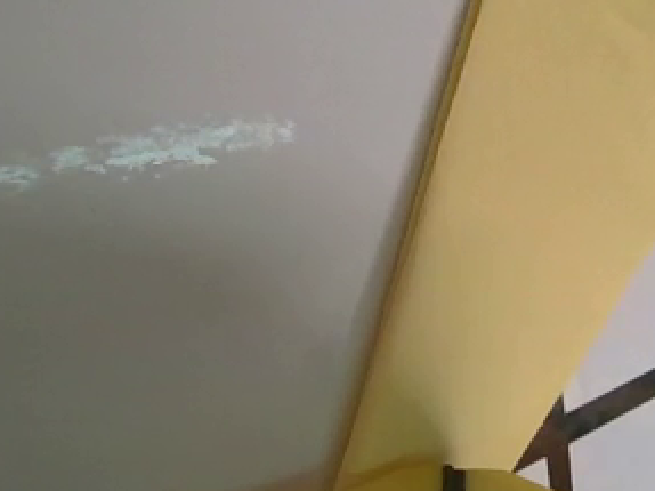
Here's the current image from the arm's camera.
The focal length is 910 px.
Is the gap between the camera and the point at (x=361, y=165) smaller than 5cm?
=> No
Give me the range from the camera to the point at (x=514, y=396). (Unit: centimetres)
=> 10.4cm
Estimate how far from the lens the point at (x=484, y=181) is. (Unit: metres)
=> 0.099m
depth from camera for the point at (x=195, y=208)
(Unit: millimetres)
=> 81mm
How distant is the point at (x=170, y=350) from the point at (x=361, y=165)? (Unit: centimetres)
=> 2.6cm
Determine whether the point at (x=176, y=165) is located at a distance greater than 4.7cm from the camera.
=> Yes
